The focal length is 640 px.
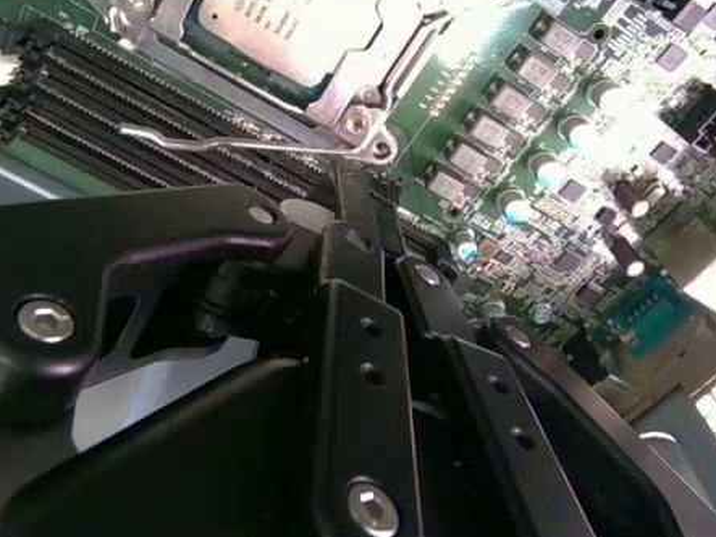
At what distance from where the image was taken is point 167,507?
0.063 m

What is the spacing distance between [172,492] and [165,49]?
14.4cm

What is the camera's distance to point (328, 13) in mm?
166

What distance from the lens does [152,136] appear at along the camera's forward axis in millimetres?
188

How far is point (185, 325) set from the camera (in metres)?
0.105

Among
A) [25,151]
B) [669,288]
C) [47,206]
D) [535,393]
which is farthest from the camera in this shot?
[669,288]

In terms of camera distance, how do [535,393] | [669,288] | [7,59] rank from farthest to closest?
[669,288]
[7,59]
[535,393]

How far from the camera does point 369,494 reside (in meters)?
0.067

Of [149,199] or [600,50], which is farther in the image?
[600,50]

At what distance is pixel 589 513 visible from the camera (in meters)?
0.101

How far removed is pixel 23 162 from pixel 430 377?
0.512 feet

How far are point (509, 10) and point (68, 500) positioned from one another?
16.3cm

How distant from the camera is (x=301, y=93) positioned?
181 millimetres

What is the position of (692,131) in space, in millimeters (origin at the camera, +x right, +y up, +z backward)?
(95, 39, -187)

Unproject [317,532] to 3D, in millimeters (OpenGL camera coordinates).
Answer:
(-4, -25, -61)

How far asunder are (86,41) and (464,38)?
0.352 feet

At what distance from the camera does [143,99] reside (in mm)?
182

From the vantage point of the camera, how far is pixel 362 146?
0.626 ft

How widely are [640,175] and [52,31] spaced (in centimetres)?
17.9

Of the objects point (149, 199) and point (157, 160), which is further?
point (157, 160)

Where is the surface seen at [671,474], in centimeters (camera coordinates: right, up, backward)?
(4.7, -3.1, -10.2)

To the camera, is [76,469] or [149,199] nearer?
[76,469]

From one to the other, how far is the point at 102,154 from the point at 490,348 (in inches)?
5.34
